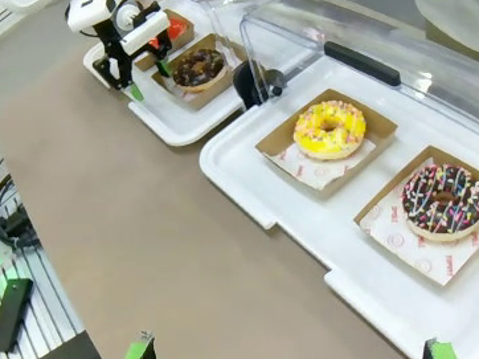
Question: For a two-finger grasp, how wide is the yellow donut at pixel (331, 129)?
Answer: Looks like 3.5 inches.

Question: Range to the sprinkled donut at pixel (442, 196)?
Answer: Roughly 19.6 inches from the viewpoint.

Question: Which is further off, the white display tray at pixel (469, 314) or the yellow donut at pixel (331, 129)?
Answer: The yellow donut is deeper.

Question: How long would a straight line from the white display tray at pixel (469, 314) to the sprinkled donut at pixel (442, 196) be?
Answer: Close to 5.2 inches.

